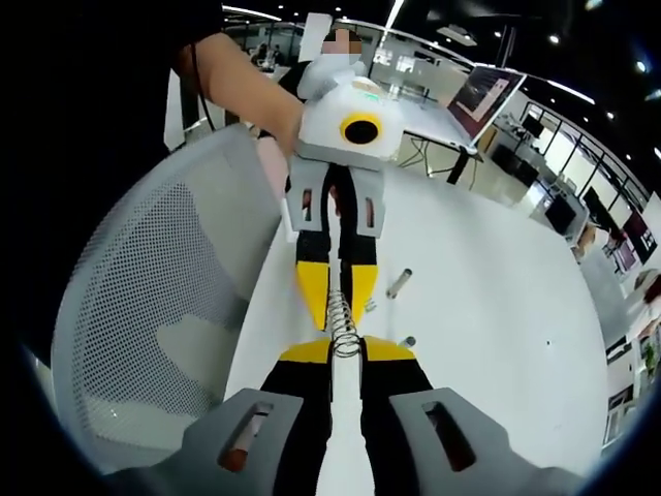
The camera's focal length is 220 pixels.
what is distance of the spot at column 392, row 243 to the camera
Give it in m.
0.38m
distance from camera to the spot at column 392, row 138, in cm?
13cm
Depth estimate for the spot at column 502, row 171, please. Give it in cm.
351cm
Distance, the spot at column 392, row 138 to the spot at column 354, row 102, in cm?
4cm
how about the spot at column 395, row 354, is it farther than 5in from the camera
no
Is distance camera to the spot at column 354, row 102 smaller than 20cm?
yes
